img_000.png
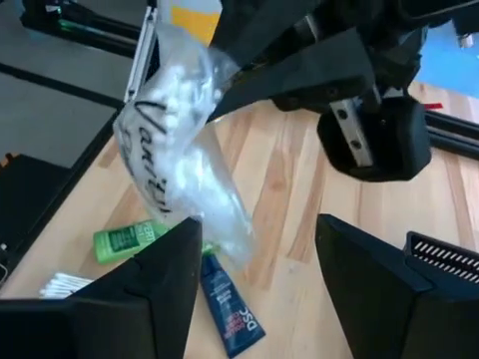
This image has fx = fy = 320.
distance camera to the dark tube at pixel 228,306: 0.346 meters
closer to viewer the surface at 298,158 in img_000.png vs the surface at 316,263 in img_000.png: The surface at 316,263 in img_000.png
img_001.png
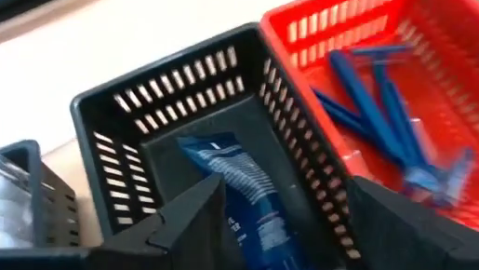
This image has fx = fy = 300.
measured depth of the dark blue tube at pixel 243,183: 0.158 meters
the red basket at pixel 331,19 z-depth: 0.186 meters
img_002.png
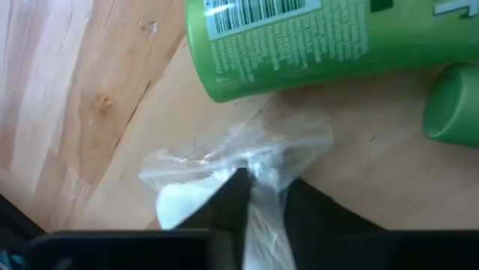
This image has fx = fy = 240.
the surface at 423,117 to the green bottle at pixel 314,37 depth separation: 0.020 meters
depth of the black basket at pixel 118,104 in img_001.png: 0.175 meters
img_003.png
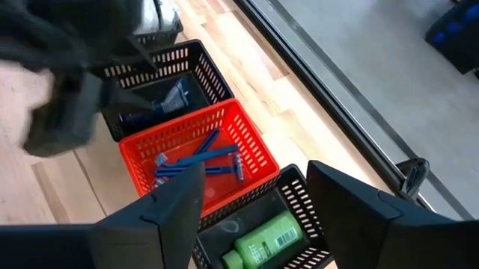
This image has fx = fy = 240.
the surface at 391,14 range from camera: 2.224 meters
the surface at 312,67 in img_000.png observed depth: 0.137 meters
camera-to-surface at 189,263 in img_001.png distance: 0.070 meters
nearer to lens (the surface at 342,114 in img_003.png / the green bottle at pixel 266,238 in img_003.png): The green bottle at pixel 266,238 in img_003.png
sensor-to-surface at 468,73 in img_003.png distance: 2.079 meters
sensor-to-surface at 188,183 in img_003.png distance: 0.082 meters
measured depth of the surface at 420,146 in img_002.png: 0.086 meters
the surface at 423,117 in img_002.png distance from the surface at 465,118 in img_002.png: 0.019 meters
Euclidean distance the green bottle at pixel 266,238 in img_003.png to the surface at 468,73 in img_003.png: 2.719 meters
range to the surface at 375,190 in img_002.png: 0.099 meters
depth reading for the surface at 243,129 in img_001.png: 0.201 meters
